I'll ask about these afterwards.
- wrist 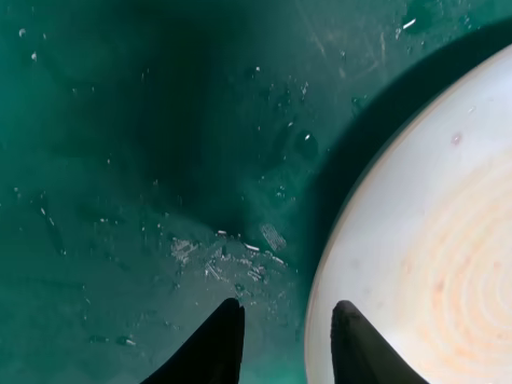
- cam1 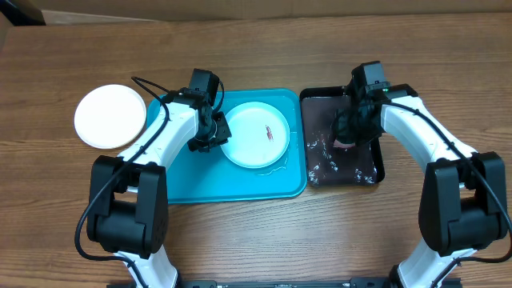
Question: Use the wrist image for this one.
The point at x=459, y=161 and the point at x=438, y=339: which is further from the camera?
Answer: point at x=438, y=339

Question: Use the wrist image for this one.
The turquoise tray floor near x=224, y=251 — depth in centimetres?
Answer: 11.7

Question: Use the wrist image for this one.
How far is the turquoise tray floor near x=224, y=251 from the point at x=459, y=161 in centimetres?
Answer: 8.3

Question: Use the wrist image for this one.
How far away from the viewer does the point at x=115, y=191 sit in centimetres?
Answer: 10.9

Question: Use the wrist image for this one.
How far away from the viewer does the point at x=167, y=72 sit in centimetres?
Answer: 9.8

